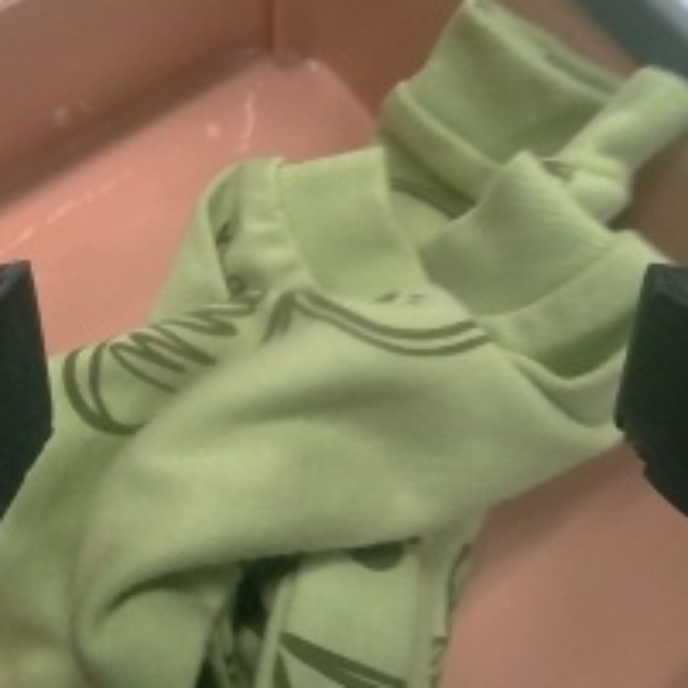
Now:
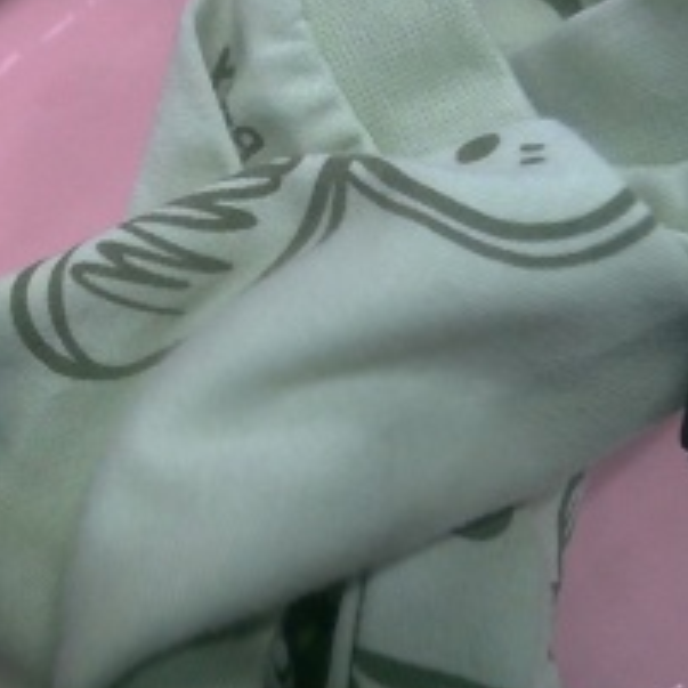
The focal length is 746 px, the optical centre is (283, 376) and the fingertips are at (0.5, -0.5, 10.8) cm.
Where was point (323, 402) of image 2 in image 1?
[262, 435]
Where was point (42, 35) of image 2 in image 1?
[47, 219]
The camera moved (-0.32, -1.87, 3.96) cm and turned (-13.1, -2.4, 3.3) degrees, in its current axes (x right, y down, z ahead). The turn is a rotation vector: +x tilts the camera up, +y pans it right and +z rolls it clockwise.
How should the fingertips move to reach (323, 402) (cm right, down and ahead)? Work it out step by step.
In image 1: (262, 435)
Lens distortion: small
Without the rotation = (262, 435) rotated by (13.1, 2.4, -3.3) degrees = (292, 264)
Parallax in y = 264 - 402 = -138 px
Pixels from centre = 264 - 376 = -112 px
Depth = (focal length * move down - pixels from centre * move ahead) / parallax = (746 * (-1.87) - (-112) * 3.96) / (-138) = (-1395.02 - (-443.52)) / (-138) = -951.5 / (-138) = 6.9 cm
Right of the camera = (x - centre x) * depth / focal length = (323 - 283) * 6.9 / 746 = 0.4 cm
Down from the camera = (y - centre y) * depth / focal length = (402 - 376) * 6.9 / 746 = 0.2 cm
Offset = (right, down, depth) - fingertips = (0.4, 0.2, 6.9) - (0.5, -0.5, 10.8) = (-0.1, 0.7, -3.9) cm
Between the fingers? maybe
